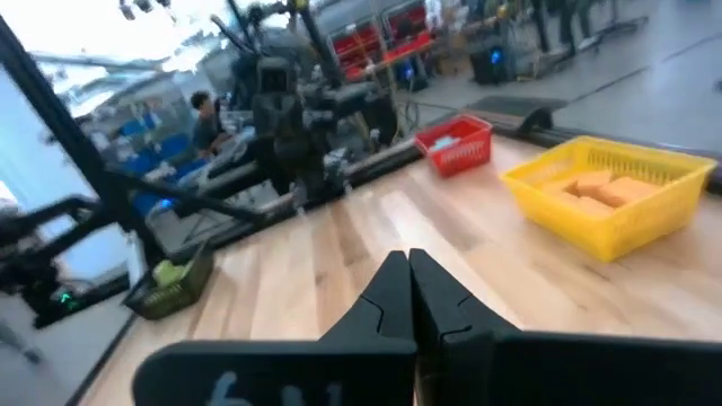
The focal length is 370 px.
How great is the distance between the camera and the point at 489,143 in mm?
608

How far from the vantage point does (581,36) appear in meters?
4.425

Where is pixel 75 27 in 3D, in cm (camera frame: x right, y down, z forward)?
(-295.1, -179.4, 364.4)

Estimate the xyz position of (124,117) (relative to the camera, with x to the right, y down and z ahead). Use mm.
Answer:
(-2720, -980, 4053)

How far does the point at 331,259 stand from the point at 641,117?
2.896m

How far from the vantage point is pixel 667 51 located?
3.402m

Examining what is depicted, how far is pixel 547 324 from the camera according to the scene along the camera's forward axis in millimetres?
286

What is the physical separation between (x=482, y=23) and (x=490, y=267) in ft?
15.994

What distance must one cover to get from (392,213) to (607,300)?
13.54 inches

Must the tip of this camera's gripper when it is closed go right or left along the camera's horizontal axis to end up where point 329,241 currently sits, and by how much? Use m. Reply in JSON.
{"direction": "left", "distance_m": 0.069}

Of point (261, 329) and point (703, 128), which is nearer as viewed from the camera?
point (261, 329)

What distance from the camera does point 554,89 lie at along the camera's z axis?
369.3cm

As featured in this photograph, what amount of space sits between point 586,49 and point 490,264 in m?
5.249

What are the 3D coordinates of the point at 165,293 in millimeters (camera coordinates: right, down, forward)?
(-307, 135, 550)

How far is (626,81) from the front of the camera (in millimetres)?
3237

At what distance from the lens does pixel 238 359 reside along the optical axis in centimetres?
3.5

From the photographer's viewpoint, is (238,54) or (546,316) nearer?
(546,316)

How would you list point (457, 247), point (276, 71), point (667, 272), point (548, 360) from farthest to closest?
point (276, 71)
point (457, 247)
point (667, 272)
point (548, 360)

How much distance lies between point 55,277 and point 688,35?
5.072 meters

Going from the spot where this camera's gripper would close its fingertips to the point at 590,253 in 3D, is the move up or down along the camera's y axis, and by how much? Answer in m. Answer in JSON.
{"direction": "down", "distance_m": 0.026}

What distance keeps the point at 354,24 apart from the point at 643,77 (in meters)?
3.178

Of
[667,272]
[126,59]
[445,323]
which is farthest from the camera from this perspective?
[126,59]

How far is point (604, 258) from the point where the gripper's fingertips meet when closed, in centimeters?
28.8

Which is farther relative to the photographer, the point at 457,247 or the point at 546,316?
the point at 457,247

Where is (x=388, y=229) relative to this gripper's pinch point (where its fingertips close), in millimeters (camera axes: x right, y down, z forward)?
(22, 18, 435)

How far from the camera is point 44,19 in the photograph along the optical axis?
3.561 metres

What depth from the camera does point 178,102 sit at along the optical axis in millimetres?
4107
